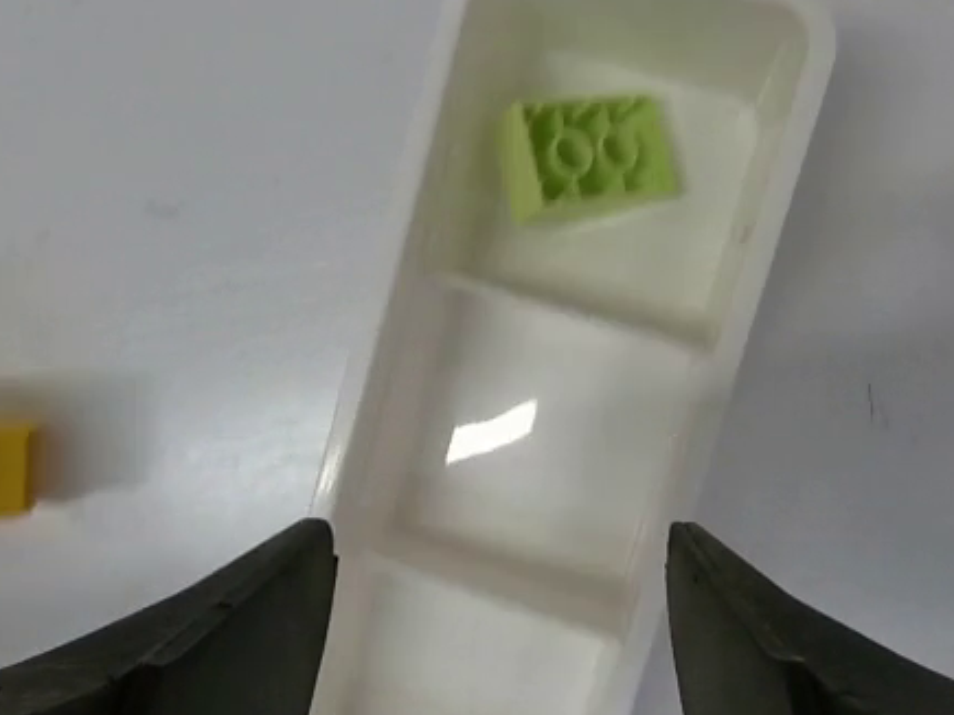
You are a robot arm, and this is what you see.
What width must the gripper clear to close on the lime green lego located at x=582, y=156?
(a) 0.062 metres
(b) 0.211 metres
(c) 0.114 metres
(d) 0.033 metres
d
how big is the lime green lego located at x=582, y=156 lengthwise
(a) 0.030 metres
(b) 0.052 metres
b
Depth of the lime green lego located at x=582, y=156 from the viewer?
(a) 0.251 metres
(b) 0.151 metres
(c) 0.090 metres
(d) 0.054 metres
a
